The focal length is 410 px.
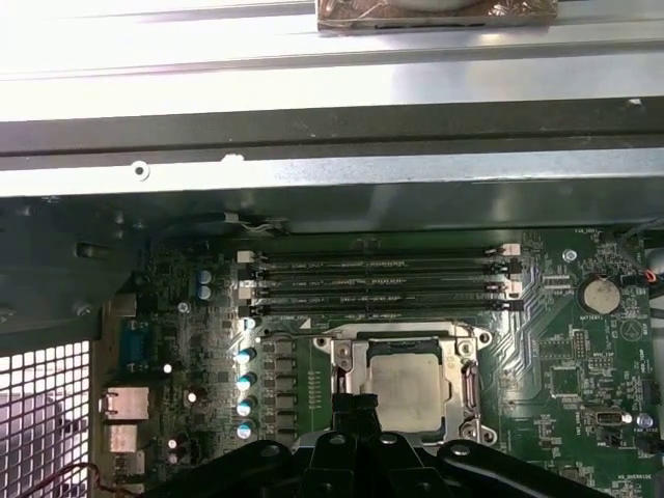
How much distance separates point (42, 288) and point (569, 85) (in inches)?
12.46

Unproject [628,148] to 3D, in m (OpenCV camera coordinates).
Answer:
(0.069, -0.024, 0.094)

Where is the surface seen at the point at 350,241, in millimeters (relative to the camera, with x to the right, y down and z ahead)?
(12, -7, 239)

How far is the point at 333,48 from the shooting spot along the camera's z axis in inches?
10.96

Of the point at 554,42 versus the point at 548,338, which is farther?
the point at 554,42

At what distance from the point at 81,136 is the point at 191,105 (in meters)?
0.195

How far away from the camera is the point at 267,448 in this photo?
110 millimetres

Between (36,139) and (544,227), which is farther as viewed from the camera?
(544,227)

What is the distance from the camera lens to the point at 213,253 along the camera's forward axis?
247 millimetres

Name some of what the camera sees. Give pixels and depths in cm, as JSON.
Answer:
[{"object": "metal case wall", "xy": [310, 176], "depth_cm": 9.7}]

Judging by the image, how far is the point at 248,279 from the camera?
0.747ft

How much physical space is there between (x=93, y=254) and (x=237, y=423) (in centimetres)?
12.8

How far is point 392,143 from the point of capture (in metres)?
0.097

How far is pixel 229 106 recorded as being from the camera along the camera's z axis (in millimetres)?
277

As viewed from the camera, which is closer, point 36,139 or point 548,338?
point 36,139

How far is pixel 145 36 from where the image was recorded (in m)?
0.282

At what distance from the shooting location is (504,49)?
0.900 feet

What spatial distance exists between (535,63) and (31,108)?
13.48 inches
